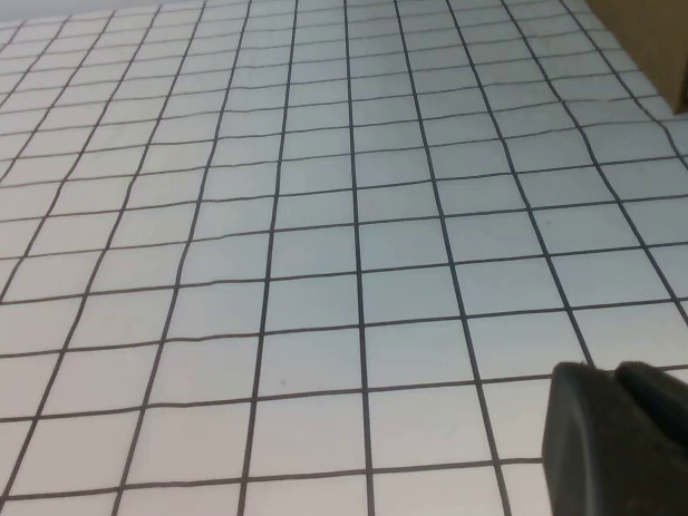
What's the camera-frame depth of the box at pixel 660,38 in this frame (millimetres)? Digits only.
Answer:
448
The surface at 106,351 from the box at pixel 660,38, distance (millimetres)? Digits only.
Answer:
392
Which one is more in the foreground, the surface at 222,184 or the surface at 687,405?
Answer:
surface at 687,405
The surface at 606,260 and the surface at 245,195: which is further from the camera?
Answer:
surface at 245,195
